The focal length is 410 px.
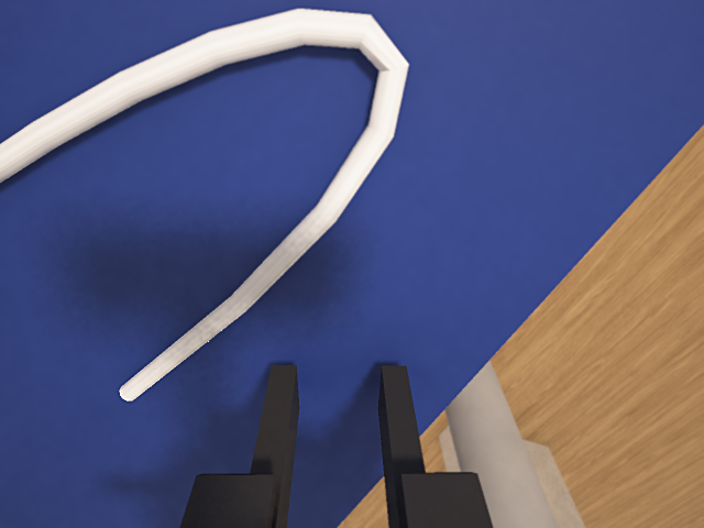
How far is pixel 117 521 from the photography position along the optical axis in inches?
7.71

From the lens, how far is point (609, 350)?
146.4cm

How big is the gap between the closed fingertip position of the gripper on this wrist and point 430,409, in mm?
40

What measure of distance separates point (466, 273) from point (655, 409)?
6.699ft

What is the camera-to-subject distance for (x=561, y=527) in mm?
1457

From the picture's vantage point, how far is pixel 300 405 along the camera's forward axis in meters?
0.151

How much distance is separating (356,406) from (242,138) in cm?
10.4

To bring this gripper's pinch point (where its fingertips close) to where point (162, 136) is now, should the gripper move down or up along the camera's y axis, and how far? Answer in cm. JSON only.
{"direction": "up", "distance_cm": 7.2}

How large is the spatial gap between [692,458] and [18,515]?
2515mm

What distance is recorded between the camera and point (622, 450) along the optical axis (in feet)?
5.946

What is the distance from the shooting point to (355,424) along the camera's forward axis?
0.158m

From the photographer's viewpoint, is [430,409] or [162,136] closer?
[162,136]

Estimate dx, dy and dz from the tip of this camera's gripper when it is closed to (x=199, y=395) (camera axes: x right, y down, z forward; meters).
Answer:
(-0.051, 0.006, 0.009)

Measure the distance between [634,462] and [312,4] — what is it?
241.5cm

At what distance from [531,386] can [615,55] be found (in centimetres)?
168.8

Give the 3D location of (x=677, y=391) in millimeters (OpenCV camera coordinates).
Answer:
(1280, 500, 1596)

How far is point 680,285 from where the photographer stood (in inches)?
51.52

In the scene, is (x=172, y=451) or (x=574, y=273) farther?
(x=574, y=273)

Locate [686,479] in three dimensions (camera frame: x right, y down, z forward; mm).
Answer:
(1616, 1038, 1956)

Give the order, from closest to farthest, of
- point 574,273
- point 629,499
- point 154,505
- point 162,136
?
point 162,136 < point 154,505 < point 574,273 < point 629,499

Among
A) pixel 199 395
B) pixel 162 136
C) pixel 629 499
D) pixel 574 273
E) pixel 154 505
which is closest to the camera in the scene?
pixel 162 136

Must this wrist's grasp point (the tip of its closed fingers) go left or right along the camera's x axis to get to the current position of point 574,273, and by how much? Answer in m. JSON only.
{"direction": "right", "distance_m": 0.704}

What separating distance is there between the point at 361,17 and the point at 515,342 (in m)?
1.507

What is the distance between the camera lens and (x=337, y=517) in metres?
0.198

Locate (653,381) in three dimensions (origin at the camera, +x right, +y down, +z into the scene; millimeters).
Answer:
(1163, 451, 1561)

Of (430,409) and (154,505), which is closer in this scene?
(430,409)

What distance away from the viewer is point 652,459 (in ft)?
6.089
